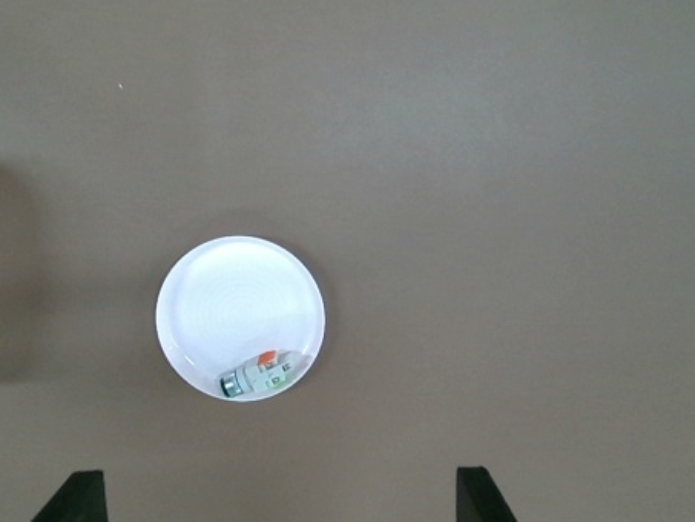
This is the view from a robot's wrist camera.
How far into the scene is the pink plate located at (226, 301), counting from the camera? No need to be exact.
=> 26 inches.
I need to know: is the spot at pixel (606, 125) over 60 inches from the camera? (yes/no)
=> No.
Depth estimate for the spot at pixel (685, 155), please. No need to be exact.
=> 26 inches.
